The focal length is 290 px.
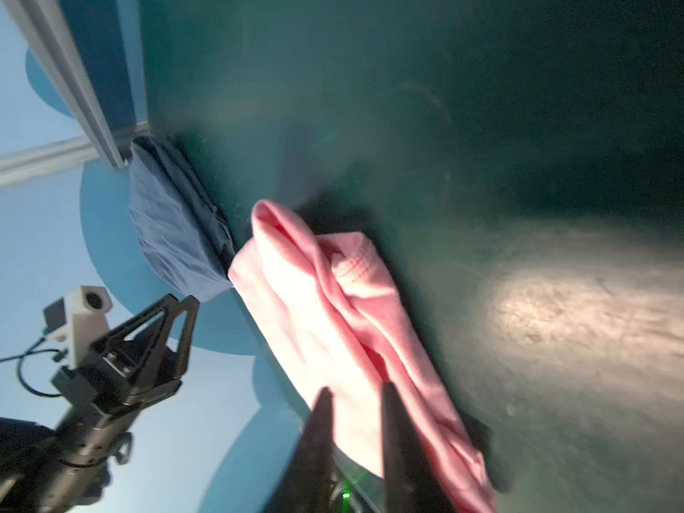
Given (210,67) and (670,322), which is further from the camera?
(210,67)

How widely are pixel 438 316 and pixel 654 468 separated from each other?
2.99 inches

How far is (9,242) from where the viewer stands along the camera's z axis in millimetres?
532

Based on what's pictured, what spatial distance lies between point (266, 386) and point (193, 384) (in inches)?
6.81

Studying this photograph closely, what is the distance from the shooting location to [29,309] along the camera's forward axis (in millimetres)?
548

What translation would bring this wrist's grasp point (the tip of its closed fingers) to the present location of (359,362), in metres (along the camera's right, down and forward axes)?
(0.007, 0.004, 0.051)

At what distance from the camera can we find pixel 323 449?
0.231ft

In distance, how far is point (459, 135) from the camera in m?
0.09

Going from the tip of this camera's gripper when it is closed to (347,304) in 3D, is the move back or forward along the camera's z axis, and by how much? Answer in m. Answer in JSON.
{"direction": "forward", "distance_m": 0.045}

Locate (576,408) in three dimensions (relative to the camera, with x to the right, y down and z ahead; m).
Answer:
(0.080, 0.049, 0.099)

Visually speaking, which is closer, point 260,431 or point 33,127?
point 33,127

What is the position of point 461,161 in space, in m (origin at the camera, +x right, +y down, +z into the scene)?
(0.038, -0.029, 0.090)

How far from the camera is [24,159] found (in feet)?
1.64

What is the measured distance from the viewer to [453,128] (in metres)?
0.09

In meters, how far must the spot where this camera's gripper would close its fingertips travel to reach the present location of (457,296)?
0.06

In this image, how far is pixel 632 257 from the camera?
0.222 ft

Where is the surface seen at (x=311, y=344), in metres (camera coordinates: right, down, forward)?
(-0.020, 0.053, 0.189)

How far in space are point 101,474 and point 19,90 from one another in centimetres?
44.1

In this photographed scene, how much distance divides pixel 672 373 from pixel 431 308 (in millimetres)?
75

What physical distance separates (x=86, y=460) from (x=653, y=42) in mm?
426

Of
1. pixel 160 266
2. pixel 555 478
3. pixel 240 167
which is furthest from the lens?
pixel 160 266

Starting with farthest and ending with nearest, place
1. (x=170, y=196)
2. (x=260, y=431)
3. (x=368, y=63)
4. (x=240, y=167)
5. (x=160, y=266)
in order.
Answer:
(x=260, y=431)
(x=160, y=266)
(x=170, y=196)
(x=240, y=167)
(x=368, y=63)

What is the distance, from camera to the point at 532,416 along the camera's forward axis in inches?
4.55

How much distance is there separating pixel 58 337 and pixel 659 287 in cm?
43.5

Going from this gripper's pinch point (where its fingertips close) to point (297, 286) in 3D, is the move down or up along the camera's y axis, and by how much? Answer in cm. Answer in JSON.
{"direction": "up", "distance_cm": 3.2}

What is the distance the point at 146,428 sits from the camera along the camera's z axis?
643 mm

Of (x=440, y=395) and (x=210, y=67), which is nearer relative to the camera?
(x=440, y=395)
